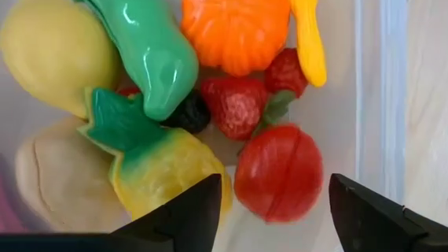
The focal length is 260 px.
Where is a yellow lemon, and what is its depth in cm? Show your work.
Position in the image: (60, 53)
Endpoints: (23, 88), (94, 16)
Size in the image = √((94 - 23)² + (88 - 16)²) = 101 px
True size ≈ 4.2 cm
Distance = focal length · true size / size in the image = 260 · 4.2 / 101 = 10.8 cm
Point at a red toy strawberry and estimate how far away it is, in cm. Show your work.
Position in the image: (284, 75)
Endpoints: (265, 82), (301, 69)
Size in the image = √((301 - 265)² + (82 - 69)²) = 38 px
True size ≈ 1.9 cm
Distance = focal length · true size / size in the image = 260 · 1.9 / 38 = 13.0 cm
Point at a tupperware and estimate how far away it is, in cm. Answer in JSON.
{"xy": [348, 113], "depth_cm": 15.4}
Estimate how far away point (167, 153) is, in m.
0.106
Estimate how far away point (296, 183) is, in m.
0.109
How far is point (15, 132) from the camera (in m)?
0.141
